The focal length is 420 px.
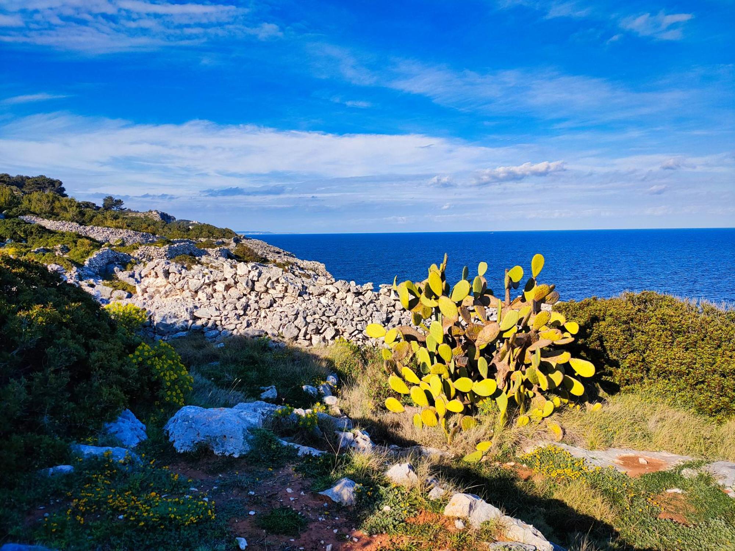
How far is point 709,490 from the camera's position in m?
5.13

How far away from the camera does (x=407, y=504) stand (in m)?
4.19

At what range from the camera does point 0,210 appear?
2797 centimetres

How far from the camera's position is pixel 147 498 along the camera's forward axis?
3.72m

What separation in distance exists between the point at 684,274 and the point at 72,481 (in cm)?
5417

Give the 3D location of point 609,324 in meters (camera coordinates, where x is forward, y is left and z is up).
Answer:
(7.93, -4.53, -0.92)

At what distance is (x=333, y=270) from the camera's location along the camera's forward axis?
5253 cm

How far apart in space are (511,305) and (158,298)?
11.1 m

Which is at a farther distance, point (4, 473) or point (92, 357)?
point (92, 357)

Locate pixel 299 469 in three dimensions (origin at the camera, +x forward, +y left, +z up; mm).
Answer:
(4789, 771, -2191)

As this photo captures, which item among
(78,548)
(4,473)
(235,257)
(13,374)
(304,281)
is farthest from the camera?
(235,257)

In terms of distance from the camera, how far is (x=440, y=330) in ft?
21.5

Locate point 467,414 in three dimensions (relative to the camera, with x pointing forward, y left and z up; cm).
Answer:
(699, -165, -230)

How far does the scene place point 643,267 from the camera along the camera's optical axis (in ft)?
172

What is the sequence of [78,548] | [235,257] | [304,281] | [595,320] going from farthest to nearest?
[235,257]
[304,281]
[595,320]
[78,548]

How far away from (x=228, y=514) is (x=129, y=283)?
14.1m

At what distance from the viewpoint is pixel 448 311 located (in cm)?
671

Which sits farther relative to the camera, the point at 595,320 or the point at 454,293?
the point at 595,320

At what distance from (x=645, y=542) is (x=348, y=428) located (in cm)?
383

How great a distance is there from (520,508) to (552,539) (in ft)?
1.85

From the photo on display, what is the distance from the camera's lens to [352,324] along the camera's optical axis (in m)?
11.7

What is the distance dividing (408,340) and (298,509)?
3859 millimetres
